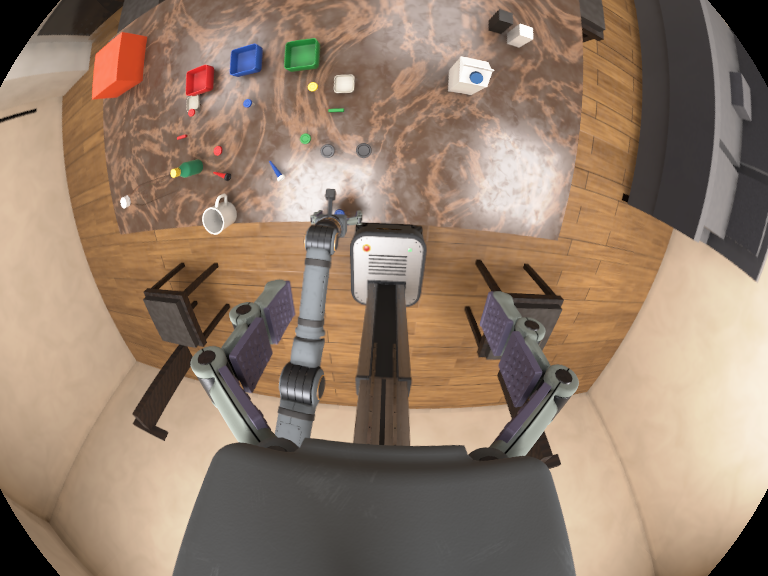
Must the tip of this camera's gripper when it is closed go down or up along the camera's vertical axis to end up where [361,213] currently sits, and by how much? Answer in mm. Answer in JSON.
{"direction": "up", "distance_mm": 221}

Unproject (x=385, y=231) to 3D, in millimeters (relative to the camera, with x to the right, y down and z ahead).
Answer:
(8, -300, 1366)

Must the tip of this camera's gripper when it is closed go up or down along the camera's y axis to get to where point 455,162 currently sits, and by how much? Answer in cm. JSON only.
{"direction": "up", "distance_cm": 37.1}

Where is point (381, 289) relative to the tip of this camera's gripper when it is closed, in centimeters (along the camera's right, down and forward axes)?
(-1.6, 0.0, 127.7)

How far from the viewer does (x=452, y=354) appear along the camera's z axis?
2131 mm

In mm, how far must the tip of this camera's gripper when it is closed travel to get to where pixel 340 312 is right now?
1816

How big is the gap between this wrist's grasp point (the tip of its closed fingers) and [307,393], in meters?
0.437

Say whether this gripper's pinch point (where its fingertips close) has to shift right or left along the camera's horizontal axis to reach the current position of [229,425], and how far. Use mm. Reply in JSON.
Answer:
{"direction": "left", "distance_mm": 53}

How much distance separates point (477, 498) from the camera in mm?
35

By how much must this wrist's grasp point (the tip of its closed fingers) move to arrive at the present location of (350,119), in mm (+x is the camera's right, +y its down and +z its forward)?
(-96, -478, 481)

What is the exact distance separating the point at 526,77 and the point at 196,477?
11.369 feet

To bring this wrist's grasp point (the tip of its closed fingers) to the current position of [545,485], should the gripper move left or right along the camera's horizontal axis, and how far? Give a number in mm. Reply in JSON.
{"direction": "right", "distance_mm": 30}

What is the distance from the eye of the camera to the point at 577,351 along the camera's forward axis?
7.060 feet

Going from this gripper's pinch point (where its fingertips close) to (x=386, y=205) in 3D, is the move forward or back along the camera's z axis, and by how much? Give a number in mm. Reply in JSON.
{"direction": "forward", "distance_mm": 615}

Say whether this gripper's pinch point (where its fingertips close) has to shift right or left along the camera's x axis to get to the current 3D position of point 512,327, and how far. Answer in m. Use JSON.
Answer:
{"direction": "right", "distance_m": 0.058}

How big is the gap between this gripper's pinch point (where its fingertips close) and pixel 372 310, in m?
1.117

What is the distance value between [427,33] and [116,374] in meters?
4.622

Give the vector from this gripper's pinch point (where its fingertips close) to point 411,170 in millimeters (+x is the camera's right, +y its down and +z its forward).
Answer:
(77, -346, 557)

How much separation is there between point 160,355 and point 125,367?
36.65 inches

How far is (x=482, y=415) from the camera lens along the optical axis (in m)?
2.482
